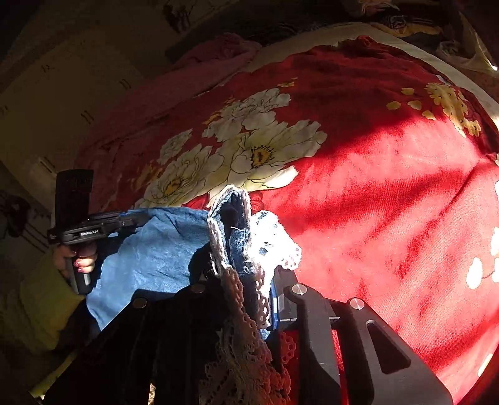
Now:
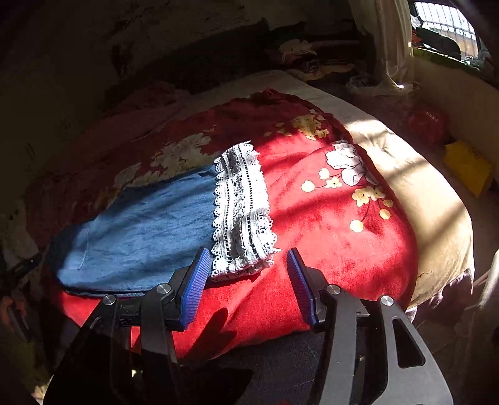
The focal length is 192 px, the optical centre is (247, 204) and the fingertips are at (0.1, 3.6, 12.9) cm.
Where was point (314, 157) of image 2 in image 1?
[482, 189]
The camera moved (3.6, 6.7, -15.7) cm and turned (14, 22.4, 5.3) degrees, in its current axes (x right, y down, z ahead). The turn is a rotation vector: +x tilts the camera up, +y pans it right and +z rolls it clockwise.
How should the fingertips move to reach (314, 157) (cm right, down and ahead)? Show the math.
Match in image 1: (482, 189)
Lens distortion: too large to triangulate
Depth ≈ 27.5 cm
Right of the camera ≈ 10.2 cm
Down from the camera ≈ -7.2 cm
Offset = (right, down, depth) - fingertips = (10.2, -7.2, 27.5) - (0.1, 3.6, 12.9) = (10.1, -10.8, 14.6) cm
Is that point where the fingertips would close? no
